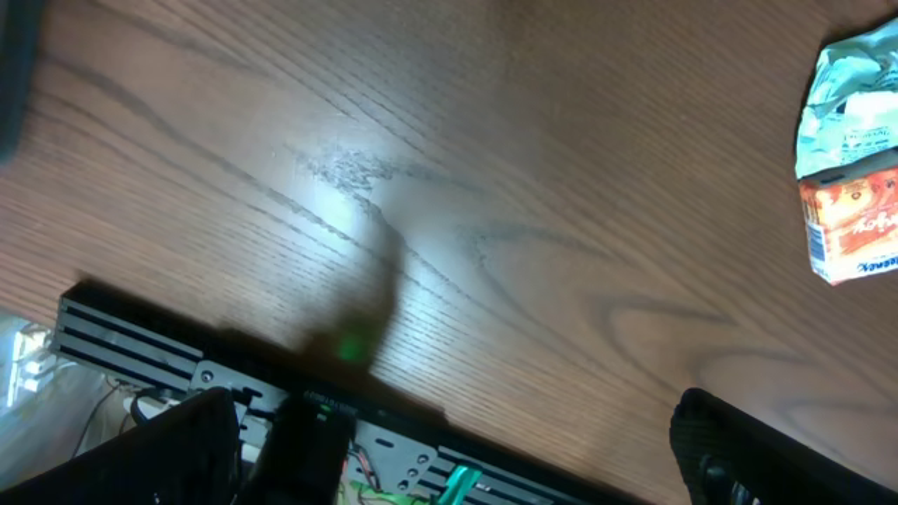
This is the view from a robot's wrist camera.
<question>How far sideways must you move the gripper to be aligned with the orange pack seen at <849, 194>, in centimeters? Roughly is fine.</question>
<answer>Just about 24 centimeters right.</answer>
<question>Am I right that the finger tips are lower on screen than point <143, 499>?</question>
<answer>No.</answer>
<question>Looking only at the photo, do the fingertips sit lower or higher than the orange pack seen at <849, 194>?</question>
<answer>The fingertips are lower in the photo.</answer>
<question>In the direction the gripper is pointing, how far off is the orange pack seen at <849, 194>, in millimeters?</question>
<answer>191 millimeters from the fingertips.</answer>
